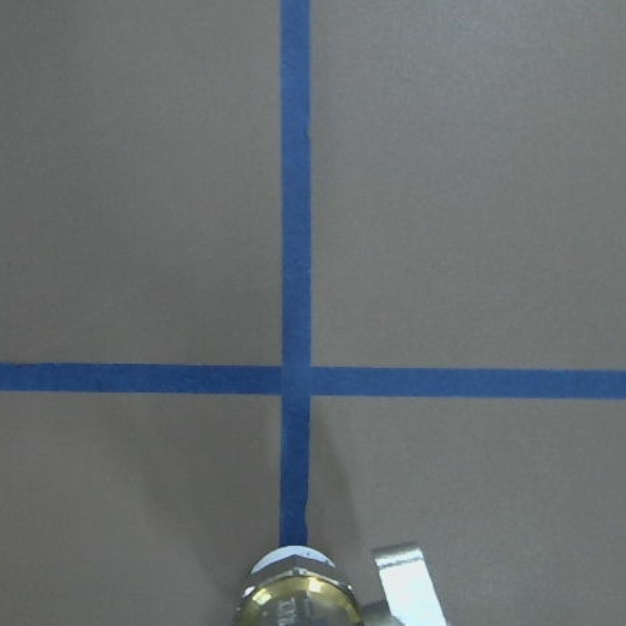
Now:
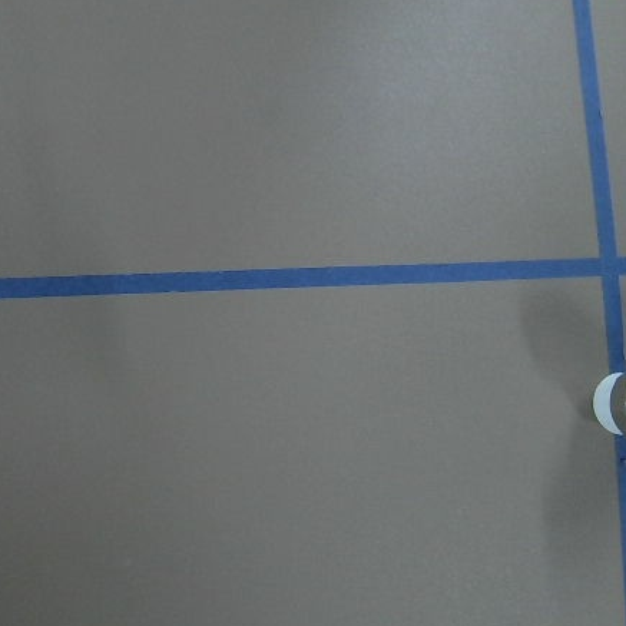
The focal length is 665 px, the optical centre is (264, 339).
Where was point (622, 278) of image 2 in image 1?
[317, 400]
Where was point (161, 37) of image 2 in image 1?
out of view
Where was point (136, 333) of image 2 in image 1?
out of view
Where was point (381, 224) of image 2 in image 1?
out of view
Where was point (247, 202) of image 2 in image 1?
out of view
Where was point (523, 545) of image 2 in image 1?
out of view
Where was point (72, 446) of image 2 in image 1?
out of view
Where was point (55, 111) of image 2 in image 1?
out of view
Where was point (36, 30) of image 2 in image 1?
out of view
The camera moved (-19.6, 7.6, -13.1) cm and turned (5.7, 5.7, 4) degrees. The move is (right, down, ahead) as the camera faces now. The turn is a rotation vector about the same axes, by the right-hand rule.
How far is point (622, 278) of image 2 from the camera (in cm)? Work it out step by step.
In image 1: (317, 400)
Lens distortion: small
With the camera's turn undone = (317, 400) rotated by (-5.7, -5.7, -4) degrees = (258, 466)
Shift in x = 258 - 622 = -364 px
Pixels from centre = 258 - 264 = -6 px
Depth = (focal length * move right - pixels from centre * move ahead) / shift = (665 * (-19.6) - (-6) * (-13.1)) / (-364) = (-13034 - 78.6) / (-364) = -13112.6 / (-364) = 36.0 cm
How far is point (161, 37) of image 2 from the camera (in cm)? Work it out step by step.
In image 1: out of view, so can't triangulate
Depth ~ 34.0 cm
